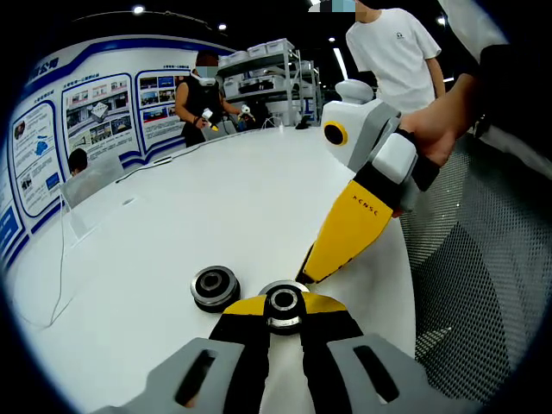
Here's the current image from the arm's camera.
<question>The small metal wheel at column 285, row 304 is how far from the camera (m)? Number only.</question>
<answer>0.120</answer>
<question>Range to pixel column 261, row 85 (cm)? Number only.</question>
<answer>207.4</answer>
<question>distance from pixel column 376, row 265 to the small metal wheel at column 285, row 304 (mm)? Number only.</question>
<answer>103</answer>
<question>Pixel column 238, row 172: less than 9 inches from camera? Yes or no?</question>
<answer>No.</answer>
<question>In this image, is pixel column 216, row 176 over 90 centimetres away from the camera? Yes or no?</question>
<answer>No.</answer>
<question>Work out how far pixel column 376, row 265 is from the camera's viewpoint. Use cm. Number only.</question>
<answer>16.1</answer>
